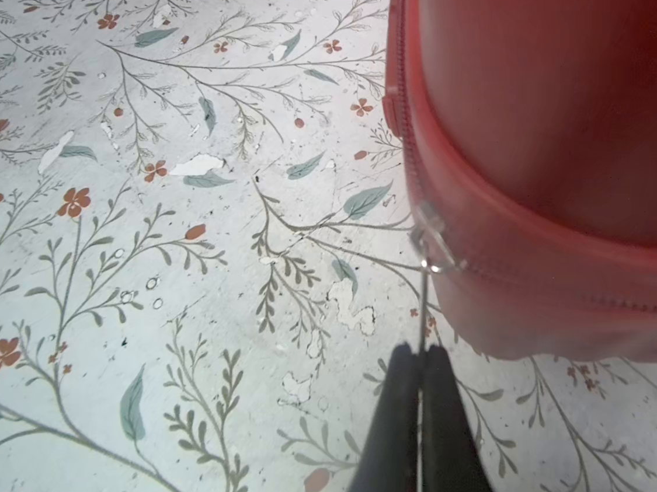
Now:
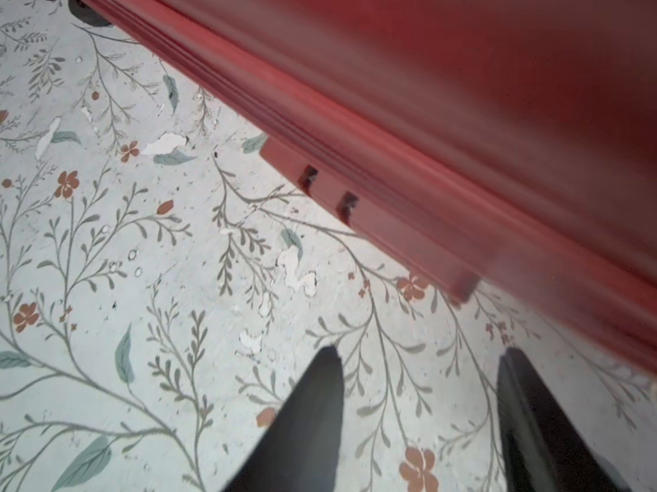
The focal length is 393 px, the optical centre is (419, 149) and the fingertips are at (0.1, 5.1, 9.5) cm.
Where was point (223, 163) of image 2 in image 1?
[266, 188]
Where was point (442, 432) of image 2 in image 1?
out of view
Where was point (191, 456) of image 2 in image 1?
out of view
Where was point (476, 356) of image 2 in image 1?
[561, 403]
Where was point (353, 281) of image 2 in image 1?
[416, 318]
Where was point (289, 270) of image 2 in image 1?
[343, 305]
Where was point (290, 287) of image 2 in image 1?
[344, 324]
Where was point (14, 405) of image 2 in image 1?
out of view
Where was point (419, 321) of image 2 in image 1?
[493, 363]
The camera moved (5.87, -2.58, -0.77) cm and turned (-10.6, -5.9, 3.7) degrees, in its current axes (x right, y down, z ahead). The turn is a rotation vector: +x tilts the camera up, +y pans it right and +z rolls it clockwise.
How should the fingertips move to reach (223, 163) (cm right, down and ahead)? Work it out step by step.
In image 1: (266, 188)
Lens distortion: small
With the camera's turn undone = (266, 188) rotated by (10.6, 5.9, -3.7) degrees = (312, 123)
Disparity in x = 312 - 223 = 89 px
Pixels from centre = 312 - 419 = -107 px
Depth = (focal length * move right - pixels from centre * move ahead) / disparity = (393 * 5.87 - (-107) * (-0.77)) / 89 = (2306.91 - 82.39) / 89 = 2224.52 / 89 = 25.0 cm
Right of the camera = (x - centre x) * depth / focal length = (223 - 419) * 25.0 / 393 = -12.5 cm
Down from the camera = (y - centre y) * depth / focal length = (163 - 149) * 25.0 / 393 = 0.9 cm
From the fingertips = (right, down, depth) - fingertips = (-12.5, 0.9, 25.0) - (0.1, 5.1, 9.5) = (-12.6, -4.2, 15.5) cm
If I closed now, would that point be between the fingertips? no
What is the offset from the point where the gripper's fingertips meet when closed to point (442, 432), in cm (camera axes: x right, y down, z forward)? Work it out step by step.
In image 1: out of view, so can't triangulate
Estimated depth ~ 17.9 cm
Right of the camera ~ 1.1 cm
Down from the camera ~ 12.0 cm
From the fingertips = (right, down, depth) - fingertips = (1.1, 12.0, 17.9) - (0.1, 5.1, 9.5) = (1.0, 6.9, 8.4) cm
If I closed now, would that point be between the fingertips? no
